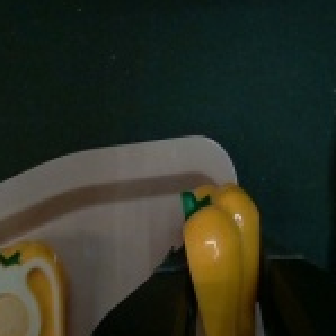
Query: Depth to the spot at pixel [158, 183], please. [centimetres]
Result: 17
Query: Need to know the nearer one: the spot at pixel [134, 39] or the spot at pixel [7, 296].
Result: spot at pixel [7, 296]
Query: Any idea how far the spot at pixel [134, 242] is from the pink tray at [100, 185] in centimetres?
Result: 3
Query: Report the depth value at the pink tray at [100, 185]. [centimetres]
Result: 17
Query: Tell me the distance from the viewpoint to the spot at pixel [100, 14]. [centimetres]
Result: 19
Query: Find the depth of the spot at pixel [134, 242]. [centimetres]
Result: 18
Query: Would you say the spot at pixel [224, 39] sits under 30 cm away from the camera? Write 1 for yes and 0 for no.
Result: 1
